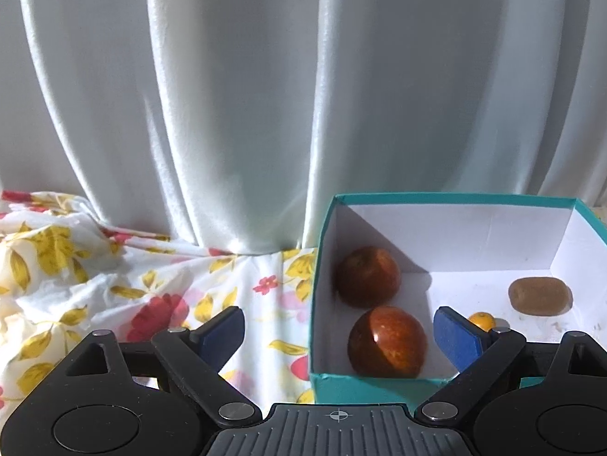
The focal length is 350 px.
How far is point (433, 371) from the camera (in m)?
0.285
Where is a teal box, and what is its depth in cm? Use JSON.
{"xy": [457, 249], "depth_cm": 38.0}
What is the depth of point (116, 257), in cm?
37.8
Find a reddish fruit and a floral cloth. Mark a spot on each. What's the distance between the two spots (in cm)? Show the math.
Reddish fruit: pixel (368, 278), depth ~ 34.0 cm
Floral cloth: pixel (50, 273), depth ~ 29.2 cm
Gap in the image plane ~ 35.9 cm
Depth gap = 34.0 - 29.2 = 4.8 cm
Straight-line distance = sqrt(gap in the image plane**2 + depth gap**2) = sqrt(35.9**2 + 4.8**2) = 36.2 cm
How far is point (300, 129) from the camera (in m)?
0.357
